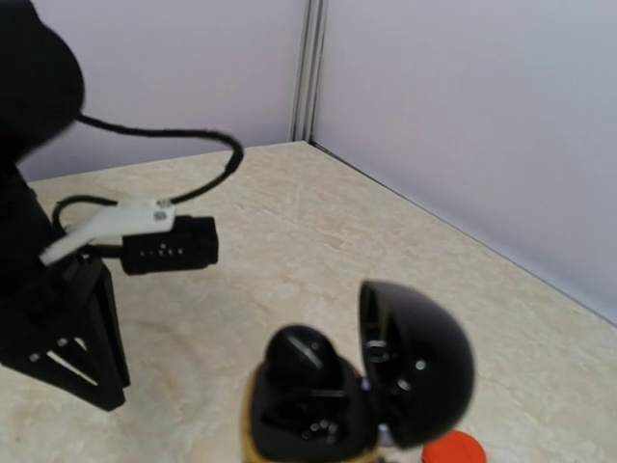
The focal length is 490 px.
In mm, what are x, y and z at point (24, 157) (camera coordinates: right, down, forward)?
(-125, -33, 202)

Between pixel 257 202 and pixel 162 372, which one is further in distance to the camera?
pixel 257 202

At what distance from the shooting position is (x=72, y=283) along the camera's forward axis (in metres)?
0.247

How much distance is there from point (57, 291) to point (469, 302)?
44.4 centimetres

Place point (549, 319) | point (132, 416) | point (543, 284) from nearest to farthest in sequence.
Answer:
point (132, 416)
point (549, 319)
point (543, 284)

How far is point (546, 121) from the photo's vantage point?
59.1 centimetres

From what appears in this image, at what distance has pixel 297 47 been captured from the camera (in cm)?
91.8

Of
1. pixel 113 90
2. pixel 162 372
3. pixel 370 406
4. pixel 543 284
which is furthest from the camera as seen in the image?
pixel 113 90

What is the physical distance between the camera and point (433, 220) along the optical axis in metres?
0.719

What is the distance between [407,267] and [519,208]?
19.8 cm

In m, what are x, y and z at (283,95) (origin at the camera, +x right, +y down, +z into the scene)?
(-0.040, -0.268, 0.953)

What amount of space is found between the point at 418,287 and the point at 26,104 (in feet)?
1.521

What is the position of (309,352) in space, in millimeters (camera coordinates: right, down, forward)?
(1, 23, 90)

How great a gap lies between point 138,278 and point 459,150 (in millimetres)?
488

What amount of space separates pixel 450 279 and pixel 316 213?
0.212m

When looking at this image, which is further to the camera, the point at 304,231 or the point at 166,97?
the point at 166,97

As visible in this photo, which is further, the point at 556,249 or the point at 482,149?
the point at 482,149

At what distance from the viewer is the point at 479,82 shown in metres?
0.660

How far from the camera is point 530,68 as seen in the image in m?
0.591

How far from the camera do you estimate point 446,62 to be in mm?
696

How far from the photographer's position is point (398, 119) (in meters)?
0.801

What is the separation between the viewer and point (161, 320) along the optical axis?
1.505ft

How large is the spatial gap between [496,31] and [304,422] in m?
0.675
